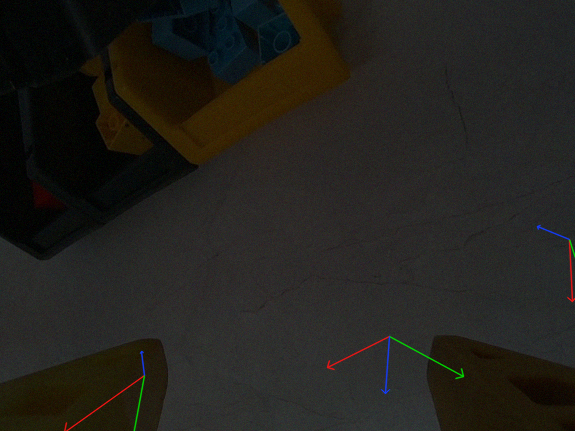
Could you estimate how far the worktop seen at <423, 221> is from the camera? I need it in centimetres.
20.1 centimetres
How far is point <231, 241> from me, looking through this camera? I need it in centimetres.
28.0 centimetres
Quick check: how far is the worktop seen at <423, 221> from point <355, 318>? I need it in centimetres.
6.7 centimetres
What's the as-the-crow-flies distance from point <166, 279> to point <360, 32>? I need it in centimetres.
23.5 centimetres
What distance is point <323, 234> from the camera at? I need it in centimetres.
23.5 centimetres
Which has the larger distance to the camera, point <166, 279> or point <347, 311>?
point <166, 279>
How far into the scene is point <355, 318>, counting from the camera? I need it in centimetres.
22.1 centimetres
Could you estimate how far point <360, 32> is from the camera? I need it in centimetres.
22.5 centimetres
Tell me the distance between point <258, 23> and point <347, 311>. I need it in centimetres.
18.1 centimetres
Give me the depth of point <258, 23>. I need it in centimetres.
23.7 centimetres
